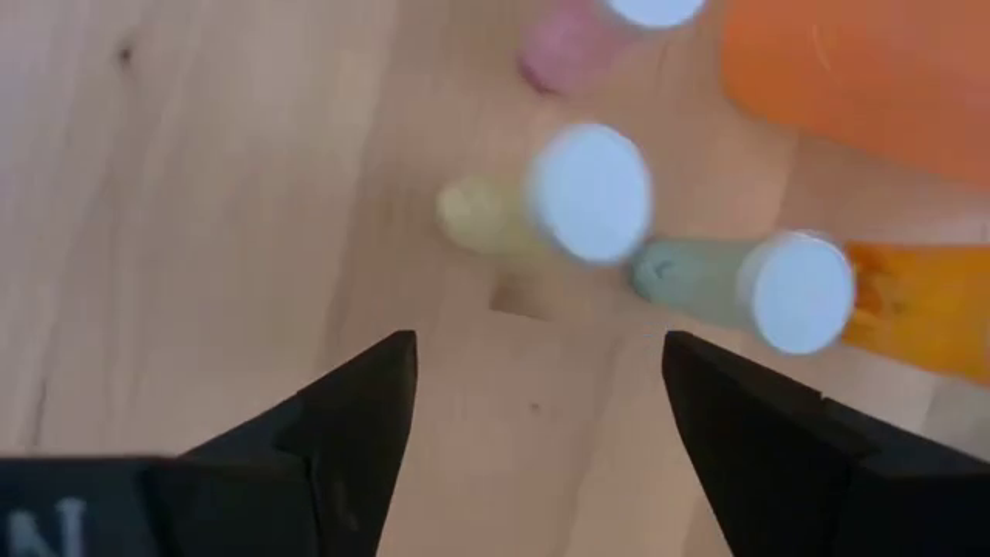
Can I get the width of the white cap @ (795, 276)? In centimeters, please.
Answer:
2.5 centimeters
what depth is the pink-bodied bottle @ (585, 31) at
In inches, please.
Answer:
4.3 inches
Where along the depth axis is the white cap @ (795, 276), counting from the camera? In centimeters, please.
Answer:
10.8 centimeters
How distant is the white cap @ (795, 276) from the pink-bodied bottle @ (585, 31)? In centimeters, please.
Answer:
7.1 centimeters
